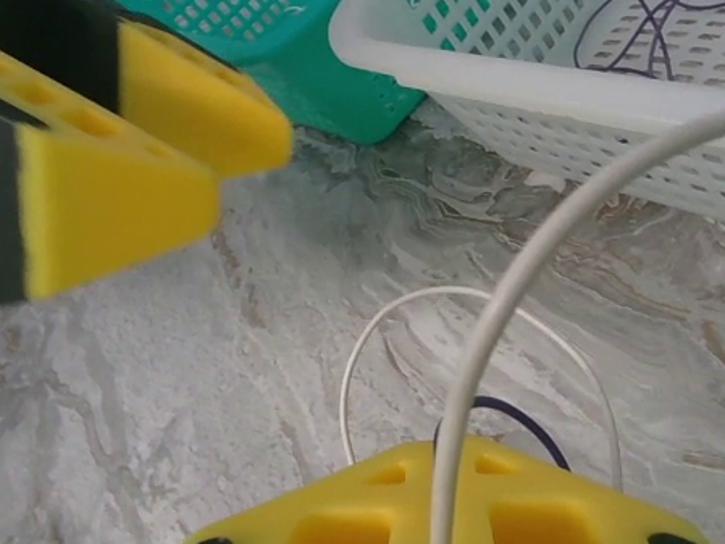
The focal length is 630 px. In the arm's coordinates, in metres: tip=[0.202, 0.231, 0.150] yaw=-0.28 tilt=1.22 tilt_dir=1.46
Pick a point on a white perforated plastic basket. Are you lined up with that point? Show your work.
White perforated plastic basket: pixel (472, 10)
Going straight down, the gripper lands: below the image
Gap right in the image ≈ -0.007 m
Gap up in the image ≈ 0.238 m
Image right, in the arm's axes = (cos(yaw), sin(yaw)) = (cos(-0.28), sin(-0.28)) = (0.961, -0.276)
Image up, in the arm's axes = (-sin(yaw), cos(yaw)) = (0.276, 0.961)
Move = gap right × image right + gap up × image up = -0.007 × (0.961, -0.276) + 0.238 × (0.276, 0.961) = (0.059, 0.231) m
New position = tip + move = (0.202, 0.231) + (0.059, 0.231) = (0.261, 0.462) m
Distance to move = √(0.059² + 0.231²) = 0.238 m
Lined up (within 0.02 m)? 0.238 ≥ 0.02, so no
